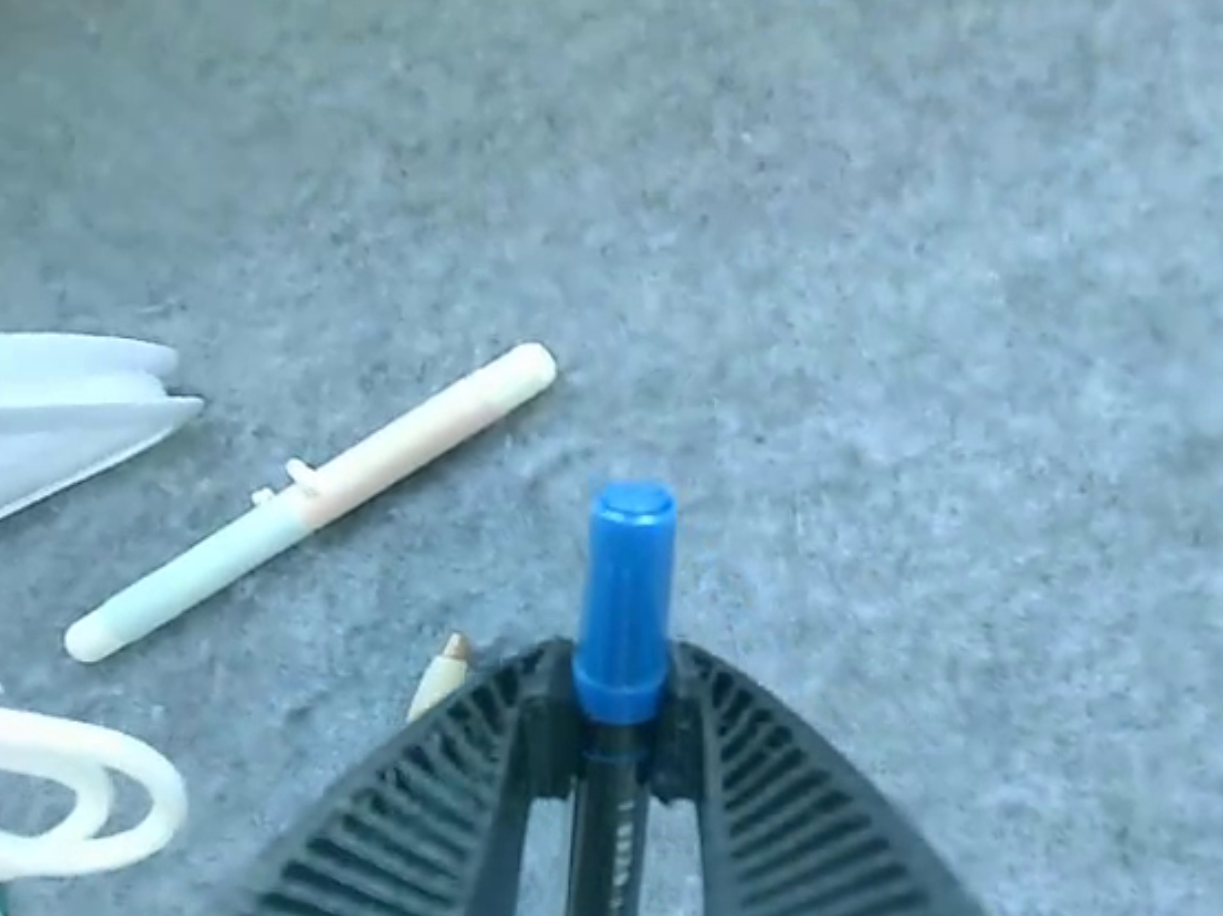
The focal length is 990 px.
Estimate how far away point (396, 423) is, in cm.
24.0
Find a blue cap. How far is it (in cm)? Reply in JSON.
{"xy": [620, 660], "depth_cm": 11.6}
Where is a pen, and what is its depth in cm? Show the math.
Location: (319, 494)
Endpoints: (64, 641), (545, 350)
Size in pixels = sqrt((545 - 64)^2 + (641 - 350)^2) = 562 px
True size: about 14.4 cm
Distance from the camera = focal length * true size / size in pixels = 990 * 14.4 / 562 = 25.4 cm
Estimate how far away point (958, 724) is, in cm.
19.1
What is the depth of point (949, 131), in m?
0.229
